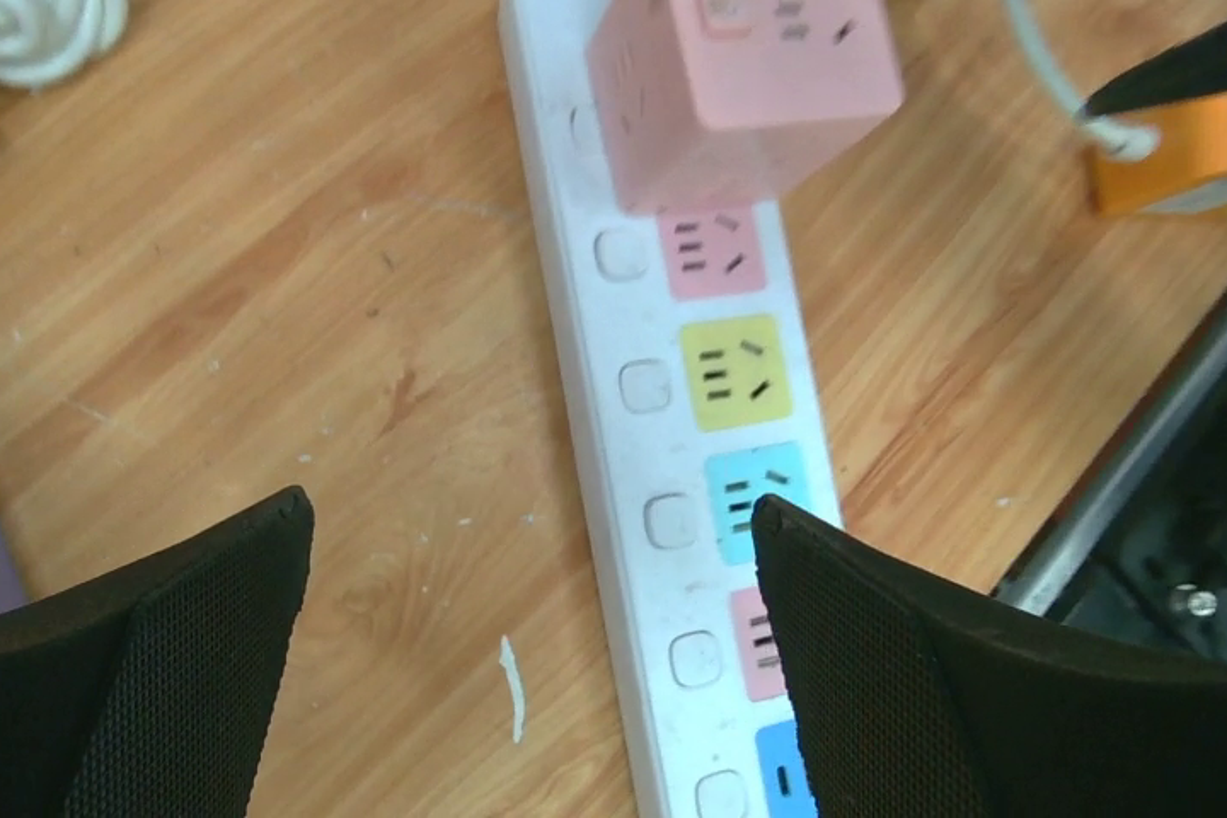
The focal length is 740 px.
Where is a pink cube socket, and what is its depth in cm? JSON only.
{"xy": [743, 86], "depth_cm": 17.7}
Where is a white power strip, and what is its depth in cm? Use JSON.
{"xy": [697, 438], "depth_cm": 22.8}
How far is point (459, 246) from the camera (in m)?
0.250
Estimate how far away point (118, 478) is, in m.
0.220
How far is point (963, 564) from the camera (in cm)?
27.6
